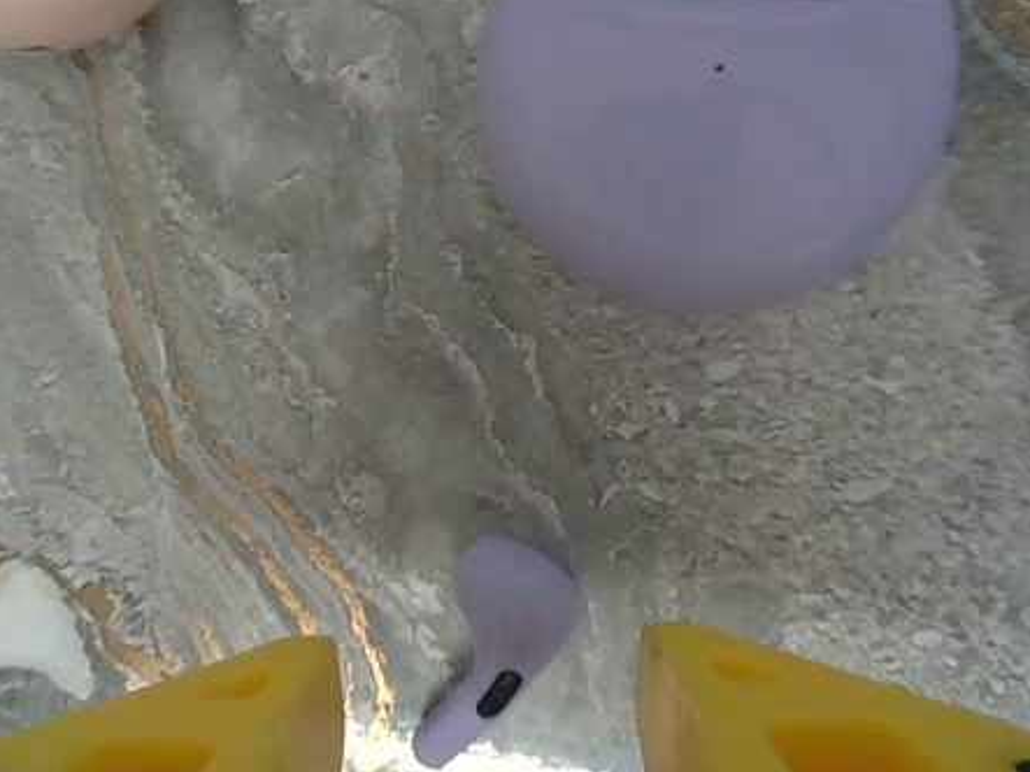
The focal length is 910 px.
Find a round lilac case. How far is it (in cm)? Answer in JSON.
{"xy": [717, 59], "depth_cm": 8.8}
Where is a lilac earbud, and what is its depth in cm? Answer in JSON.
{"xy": [519, 601], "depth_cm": 10.9}
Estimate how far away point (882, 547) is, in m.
0.111
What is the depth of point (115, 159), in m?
0.117
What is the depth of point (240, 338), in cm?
11.8
